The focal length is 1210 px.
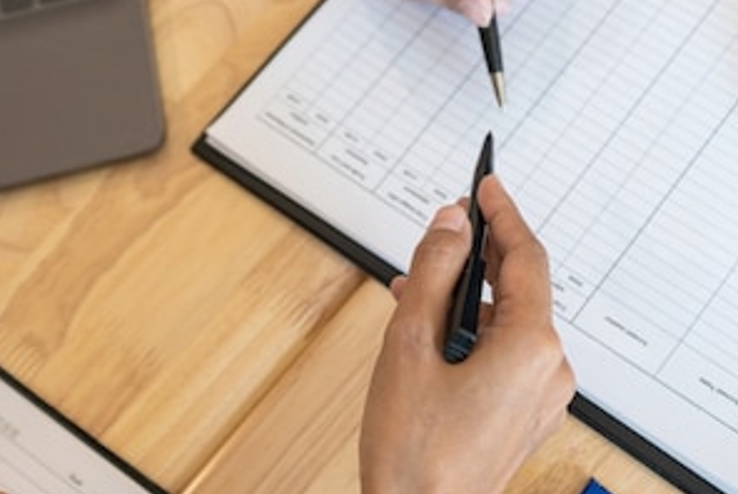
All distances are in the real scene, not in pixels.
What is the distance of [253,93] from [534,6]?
8.0 inches

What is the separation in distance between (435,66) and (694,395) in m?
0.29

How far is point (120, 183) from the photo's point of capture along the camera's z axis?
2.79 ft

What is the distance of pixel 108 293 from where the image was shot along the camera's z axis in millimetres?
819

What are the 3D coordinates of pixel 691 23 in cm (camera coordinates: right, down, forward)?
(22, -15, 80)

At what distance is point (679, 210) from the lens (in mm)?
746

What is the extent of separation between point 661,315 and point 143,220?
1.15ft

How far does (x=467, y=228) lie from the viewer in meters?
0.64

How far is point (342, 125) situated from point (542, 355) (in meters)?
0.27

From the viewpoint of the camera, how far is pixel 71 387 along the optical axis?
0.80 metres

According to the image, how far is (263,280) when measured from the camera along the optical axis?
0.80m

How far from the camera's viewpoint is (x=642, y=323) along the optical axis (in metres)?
0.72

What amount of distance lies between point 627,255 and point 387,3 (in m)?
0.26

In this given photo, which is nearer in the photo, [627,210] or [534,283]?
[534,283]

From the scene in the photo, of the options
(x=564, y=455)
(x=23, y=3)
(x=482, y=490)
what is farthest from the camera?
(x=23, y=3)

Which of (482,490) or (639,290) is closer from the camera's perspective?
(482,490)

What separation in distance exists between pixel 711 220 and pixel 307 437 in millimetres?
283

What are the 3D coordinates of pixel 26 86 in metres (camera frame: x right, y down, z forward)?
(-0.24, -0.11, 0.88)

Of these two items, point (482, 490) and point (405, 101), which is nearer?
point (482, 490)

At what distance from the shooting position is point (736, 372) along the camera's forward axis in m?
0.70

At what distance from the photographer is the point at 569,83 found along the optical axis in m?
0.80

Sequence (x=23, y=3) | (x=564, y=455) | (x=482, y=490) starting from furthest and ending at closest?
(x=23, y=3), (x=564, y=455), (x=482, y=490)

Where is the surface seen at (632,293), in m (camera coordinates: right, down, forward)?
(0.16, 0.03, 0.73)
